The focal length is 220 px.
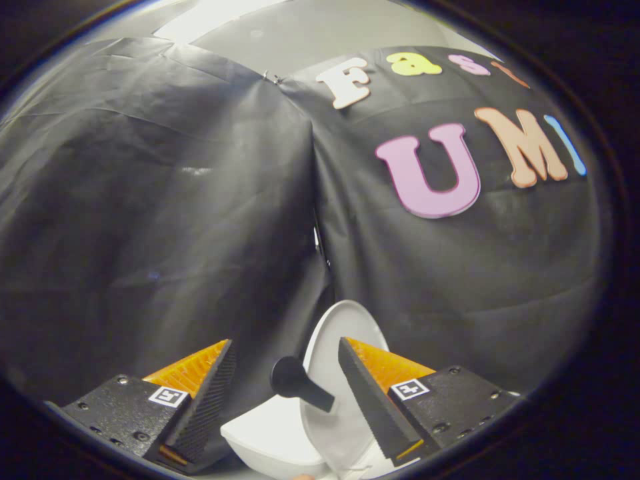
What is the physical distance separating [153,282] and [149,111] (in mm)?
497

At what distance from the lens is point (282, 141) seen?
662 millimetres

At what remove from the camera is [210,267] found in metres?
0.348

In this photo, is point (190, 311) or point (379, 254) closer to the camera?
point (190, 311)

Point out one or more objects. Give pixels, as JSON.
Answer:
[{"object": "toilet lid", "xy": [331, 347]}, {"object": "bowl", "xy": [269, 440]}]

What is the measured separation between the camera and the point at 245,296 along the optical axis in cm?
37.6

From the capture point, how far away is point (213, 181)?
432mm

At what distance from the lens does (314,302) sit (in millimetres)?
487

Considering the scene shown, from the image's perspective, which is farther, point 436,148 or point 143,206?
point 436,148

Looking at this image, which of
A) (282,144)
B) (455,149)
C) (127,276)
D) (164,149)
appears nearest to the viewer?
(127,276)

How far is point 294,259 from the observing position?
50.9cm

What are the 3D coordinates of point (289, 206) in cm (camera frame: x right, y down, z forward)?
(-7.8, -10.2, 55.5)

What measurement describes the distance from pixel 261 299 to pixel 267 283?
40mm

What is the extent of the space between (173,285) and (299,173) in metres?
0.510

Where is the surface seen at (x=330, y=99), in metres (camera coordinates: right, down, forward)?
(0.079, -0.743, 0.786)

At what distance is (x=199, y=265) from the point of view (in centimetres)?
33.7

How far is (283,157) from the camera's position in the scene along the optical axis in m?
0.621

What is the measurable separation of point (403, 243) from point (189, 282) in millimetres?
524
